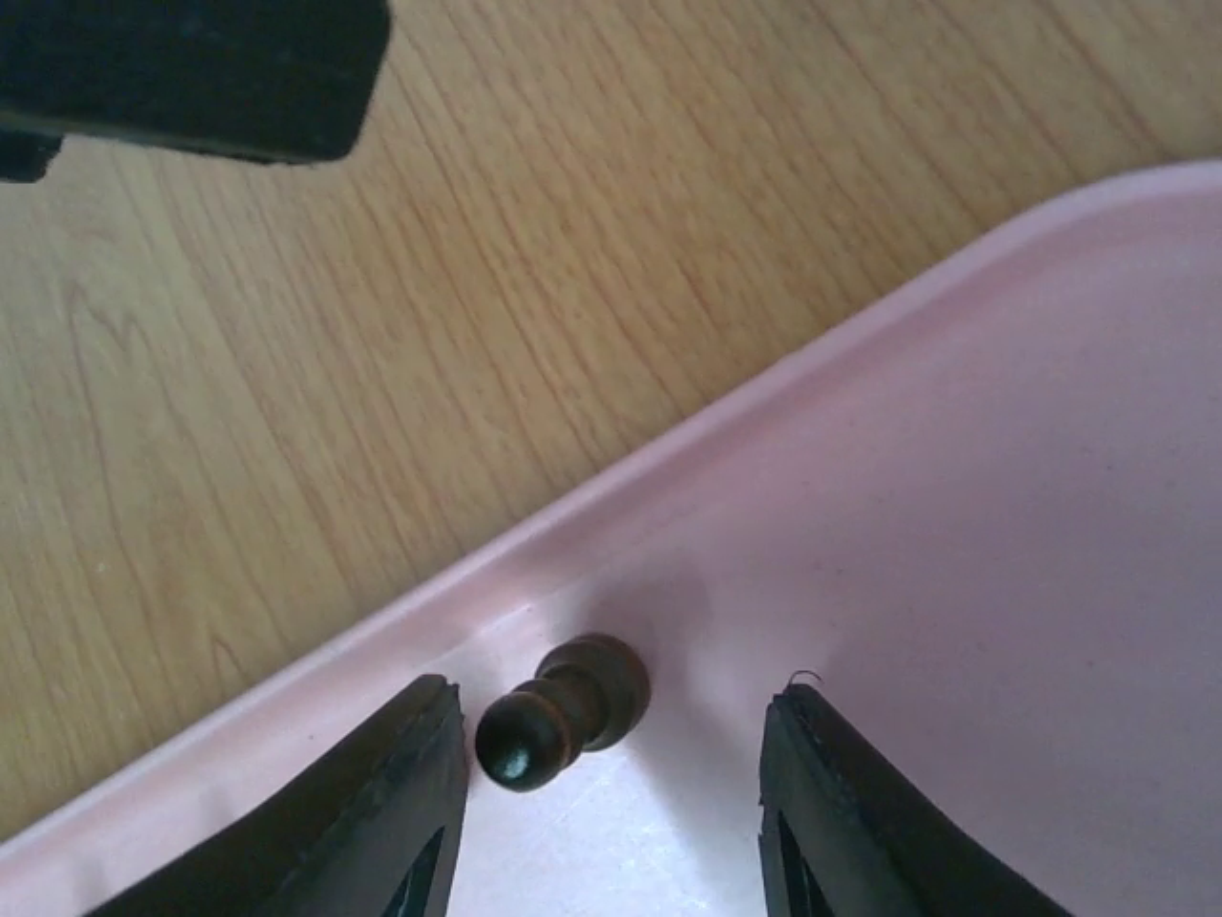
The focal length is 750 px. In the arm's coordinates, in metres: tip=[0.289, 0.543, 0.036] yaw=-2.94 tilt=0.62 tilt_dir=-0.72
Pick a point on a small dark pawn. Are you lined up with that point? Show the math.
Small dark pawn: at (583, 702)
Going straight down, the gripper lands at: (620, 722)
Gap right in the picture ≈ -0.005 m
Gap up in the picture ≈ 0.002 m
Picture right, in the arm's axes = (cos(yaw), sin(yaw)) = (cos(-2.94), sin(-2.94)) = (-0.980, -0.200)
Picture up, in the arm's axes = (-sin(yaw), cos(yaw)) = (0.200, -0.980)
Move = gap right × picture right + gap up × picture up = -0.005 × (-0.980, -0.200) + 0.002 × (0.200, -0.980) = (0.005, -0.001) m
Target = tip + move = (0.289, 0.543) + (0.005, -0.001) = (0.294, 0.542) m
Length of the move = √(0.005² + (-0.001)²) = 0.005 m
Lined up (within 0.02 m)? 0.005 < 0.02, so yes
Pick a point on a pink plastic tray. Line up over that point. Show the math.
Pink plastic tray: at (951, 511)
Going straight down, the gripper lands at: (620, 722)
Gap right in the picture ≈ 0.039 m
Gap up in the picture ≈ 0.027 m
Picture right, in the arm's axes = (cos(yaw), sin(yaw)) = (cos(-2.94), sin(-2.94)) = (-0.980, -0.200)
Picture up, in the arm's axes = (-sin(yaw), cos(yaw)) = (0.200, -0.980)
Move = gap right × picture right + gap up × picture up = 0.039 × (-0.980, -0.200) + 0.027 × (0.200, -0.980) = (-0.033, -0.034) m
Target = tip + move = (0.289, 0.543) + (-0.033, -0.034) = (0.256, 0.509) m
Length of the move = √((-0.033)² + (-0.034)²) = 0.047 m
Lined up to begin with (within 0.02 m)? 0.047 ≥ 0.02, so no
